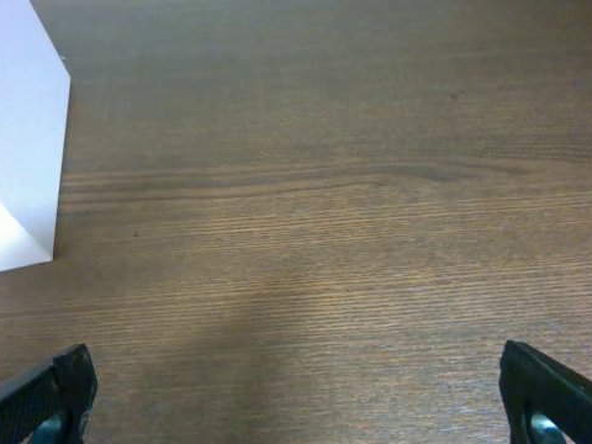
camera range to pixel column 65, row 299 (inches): 8.7
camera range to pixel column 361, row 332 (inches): 8.2
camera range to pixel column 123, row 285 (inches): 8.9
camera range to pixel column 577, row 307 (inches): 8.5
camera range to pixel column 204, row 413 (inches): 7.4
